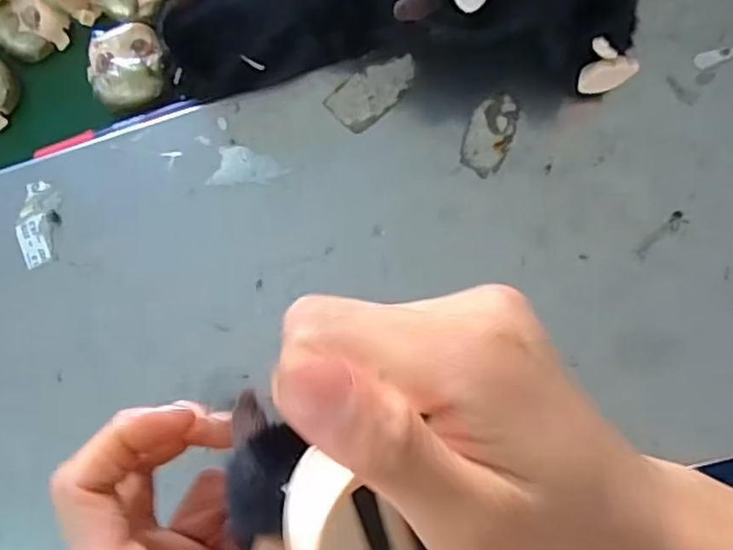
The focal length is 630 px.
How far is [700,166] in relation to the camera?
0.326 m

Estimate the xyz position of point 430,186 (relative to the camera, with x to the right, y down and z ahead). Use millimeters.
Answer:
(29, -43, 326)

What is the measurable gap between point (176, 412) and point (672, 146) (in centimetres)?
26.2

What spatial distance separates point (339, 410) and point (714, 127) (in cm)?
26.9

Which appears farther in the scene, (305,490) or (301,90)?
(301,90)

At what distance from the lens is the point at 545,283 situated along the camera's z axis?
0.318 m

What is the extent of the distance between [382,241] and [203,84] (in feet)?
0.432

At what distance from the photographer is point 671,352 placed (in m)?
0.313

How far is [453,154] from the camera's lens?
1.080ft

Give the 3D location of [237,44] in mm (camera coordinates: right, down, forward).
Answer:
(-67, -115, 322)

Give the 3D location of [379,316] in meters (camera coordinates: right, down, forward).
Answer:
(0.002, 0.012, 0.168)

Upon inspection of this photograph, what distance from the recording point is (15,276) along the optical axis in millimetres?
316

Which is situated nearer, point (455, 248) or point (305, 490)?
point (305, 490)

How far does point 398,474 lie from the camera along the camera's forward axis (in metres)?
0.143

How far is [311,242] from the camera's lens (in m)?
0.322

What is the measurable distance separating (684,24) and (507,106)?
90 mm

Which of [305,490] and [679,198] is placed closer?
[305,490]

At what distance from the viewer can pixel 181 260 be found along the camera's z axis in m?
0.322

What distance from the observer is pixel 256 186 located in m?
0.328

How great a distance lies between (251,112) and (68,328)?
150 millimetres

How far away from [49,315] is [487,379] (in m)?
0.252
